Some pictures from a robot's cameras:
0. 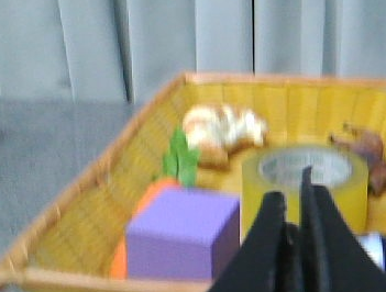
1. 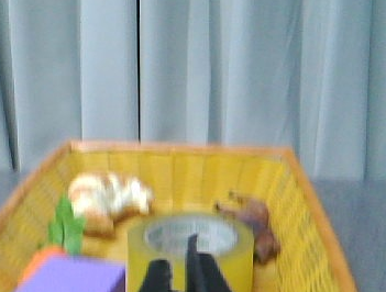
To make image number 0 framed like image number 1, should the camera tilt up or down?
up

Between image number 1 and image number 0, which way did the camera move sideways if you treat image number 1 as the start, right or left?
left

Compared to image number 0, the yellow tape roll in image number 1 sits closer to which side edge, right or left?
left

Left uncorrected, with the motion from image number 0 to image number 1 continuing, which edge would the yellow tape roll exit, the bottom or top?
bottom

